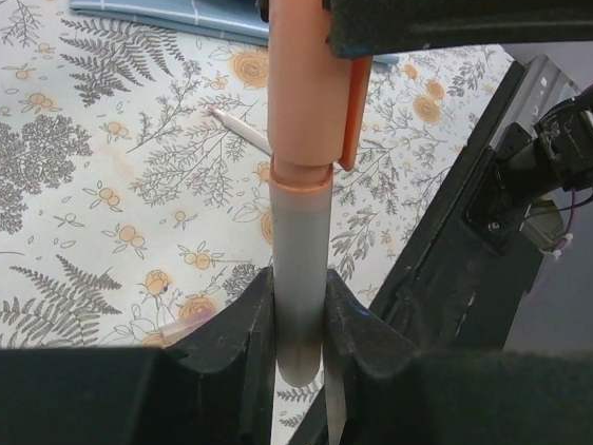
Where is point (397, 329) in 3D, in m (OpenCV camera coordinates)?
(0.094, 0.099, 0.381)

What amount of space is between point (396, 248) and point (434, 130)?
174 millimetres

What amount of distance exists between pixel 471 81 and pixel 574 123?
19.3 centimetres

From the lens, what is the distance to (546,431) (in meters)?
0.029

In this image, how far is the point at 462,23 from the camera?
7.1cm

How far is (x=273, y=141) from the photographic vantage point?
83 millimetres

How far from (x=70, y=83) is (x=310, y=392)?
0.321 meters

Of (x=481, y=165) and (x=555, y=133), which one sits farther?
(x=481, y=165)

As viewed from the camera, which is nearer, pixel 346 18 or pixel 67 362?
pixel 67 362

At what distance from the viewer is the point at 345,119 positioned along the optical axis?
82 mm

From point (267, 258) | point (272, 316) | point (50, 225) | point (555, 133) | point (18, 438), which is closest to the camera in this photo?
point (18, 438)

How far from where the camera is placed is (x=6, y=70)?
329 mm

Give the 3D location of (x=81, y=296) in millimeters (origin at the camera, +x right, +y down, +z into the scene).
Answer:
(-151, 52, 292)

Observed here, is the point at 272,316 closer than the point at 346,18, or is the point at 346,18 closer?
the point at 346,18

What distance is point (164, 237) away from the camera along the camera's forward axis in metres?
0.328

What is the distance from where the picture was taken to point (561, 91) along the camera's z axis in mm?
642

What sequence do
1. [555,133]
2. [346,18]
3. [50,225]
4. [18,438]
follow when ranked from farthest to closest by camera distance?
[555,133], [50,225], [346,18], [18,438]

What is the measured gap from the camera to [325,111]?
7.7 cm

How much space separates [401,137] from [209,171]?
22.8cm

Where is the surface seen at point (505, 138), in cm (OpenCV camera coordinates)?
(27.4, -11.0, 53.5)

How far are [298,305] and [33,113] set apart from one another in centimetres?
31.8

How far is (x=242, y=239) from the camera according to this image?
353 millimetres

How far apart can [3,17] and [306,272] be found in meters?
0.389
